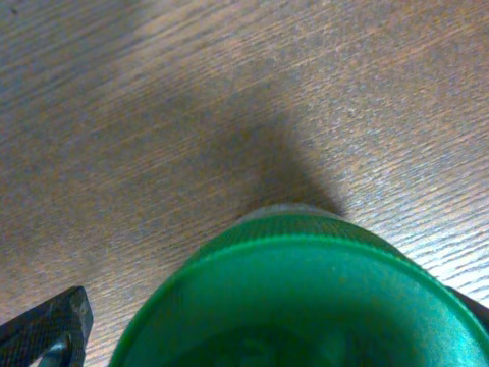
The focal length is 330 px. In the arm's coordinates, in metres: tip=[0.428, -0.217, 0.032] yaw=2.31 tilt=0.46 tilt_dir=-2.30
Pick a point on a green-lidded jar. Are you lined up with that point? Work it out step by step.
Green-lidded jar: at (297, 294)
Spot straight below the gripper: (267, 271)
Error right in the picture ≈ 0.008 m
Error up in the picture ≈ 0.016 m, ignoring height (the point only appears below the landing spot because of the viewpoint)
Picture right, in the arm's axes = (cos(yaw), sin(yaw)) = (cos(2.31), sin(2.31)) = (-0.674, 0.739)
Picture up, in the arm's axes = (-sin(yaw), cos(yaw)) = (-0.739, -0.674)
Move = error right × picture right + error up × picture up = 0.008 × (-0.674, 0.739) + 0.016 × (-0.739, -0.674) = (-0.017, -0.005) m
Target = tip + move = (0.428, -0.217) + (-0.017, -0.005) = (0.411, -0.222) m
Length of the move = √((-0.017)² + (-0.005)²) = 0.018 m
Lined up (within 0.02 m)? 0.018 < 0.02, so yes
